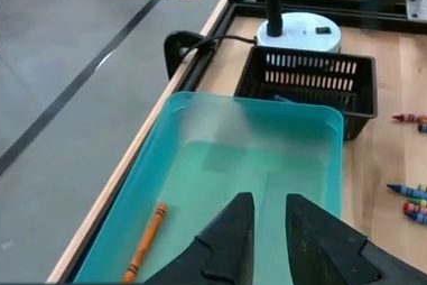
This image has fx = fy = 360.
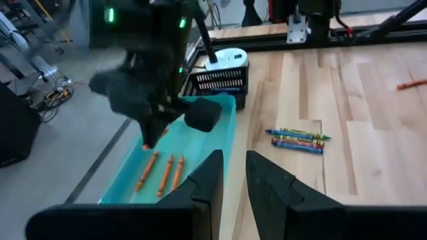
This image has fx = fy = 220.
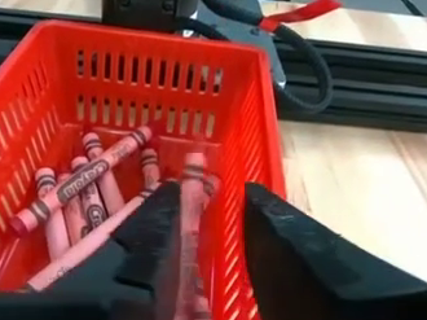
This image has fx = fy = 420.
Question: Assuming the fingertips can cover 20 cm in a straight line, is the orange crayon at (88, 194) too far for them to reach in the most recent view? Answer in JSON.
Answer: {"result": false}

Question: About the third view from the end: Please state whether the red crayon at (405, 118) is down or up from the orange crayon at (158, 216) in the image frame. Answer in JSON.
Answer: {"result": "up"}

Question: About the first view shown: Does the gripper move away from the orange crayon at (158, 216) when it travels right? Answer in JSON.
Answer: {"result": true}

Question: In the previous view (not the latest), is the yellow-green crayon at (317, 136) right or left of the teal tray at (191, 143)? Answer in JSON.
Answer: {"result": "right"}

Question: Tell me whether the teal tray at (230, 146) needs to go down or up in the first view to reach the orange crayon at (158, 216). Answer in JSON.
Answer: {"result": "down"}

